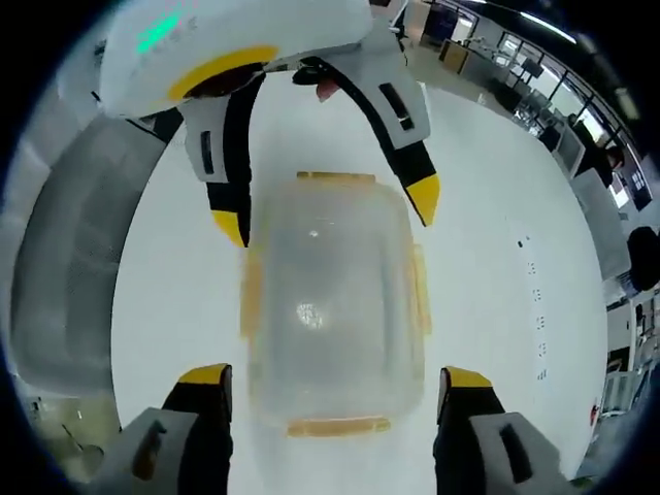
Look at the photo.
Input: Give the depth of the surface at (439, 170) relative to the camera. [mm]
Output: 272
Input: How far does the surface at (311, 149) sit from the surface at (319, 235)? [mm]
Output: 135
Input: Between the surface at (311, 149) and the surface at (319, 235), what's closest to the camera?
Output: surface at (319, 235)
